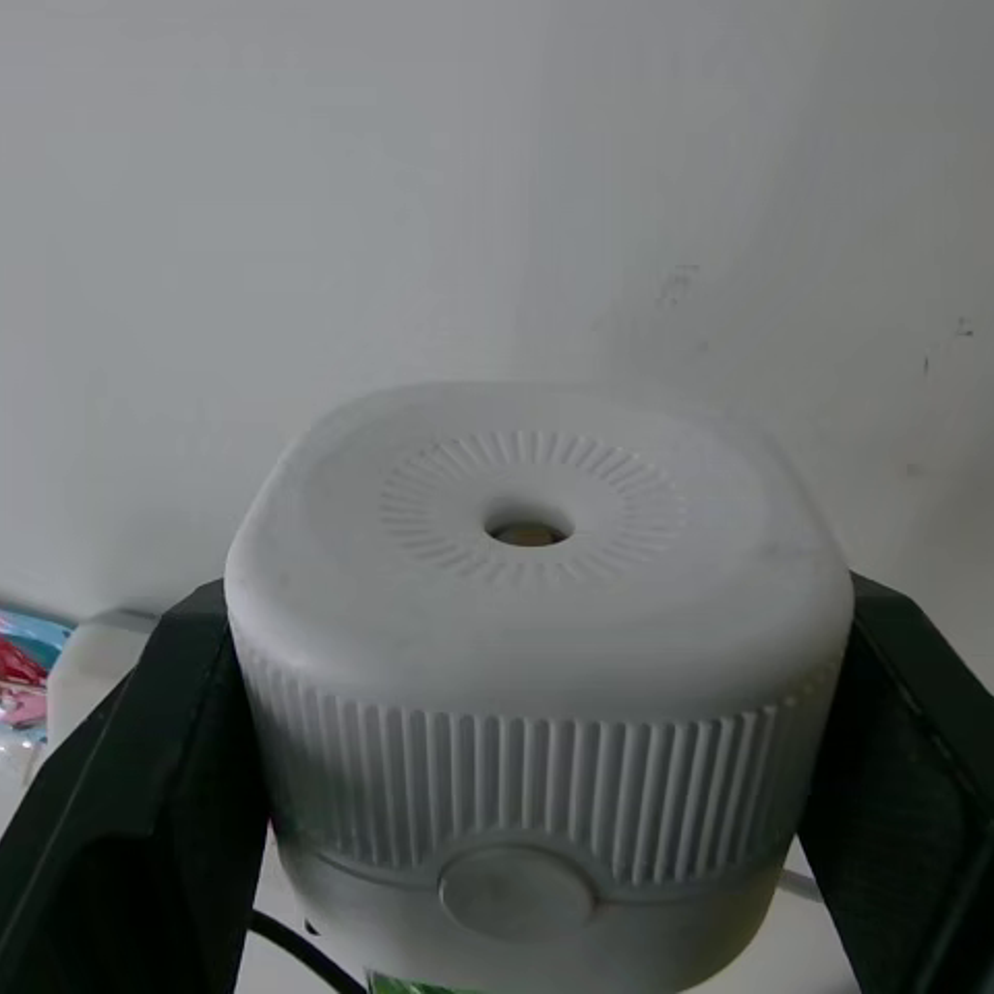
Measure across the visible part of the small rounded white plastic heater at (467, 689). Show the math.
Real size ≈ 5.0 cm
Endpoints: (249, 689), (833, 689)
Size in the image = 833 − 249 = 584 px
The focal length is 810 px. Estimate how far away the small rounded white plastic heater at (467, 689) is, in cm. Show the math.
Distance from the camera = focal length × real size ÷ size in the image = 810 × 5.0 ÷ 584 = 6.9 cm
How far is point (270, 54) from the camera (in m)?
0.153
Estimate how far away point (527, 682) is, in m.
0.061
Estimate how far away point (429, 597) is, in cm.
6.7
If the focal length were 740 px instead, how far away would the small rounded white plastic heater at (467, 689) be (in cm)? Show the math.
Distance from the camera = focal length × real size ÷ size in the image = 740 × 5.0 ÷ 584 = 6.3 cm
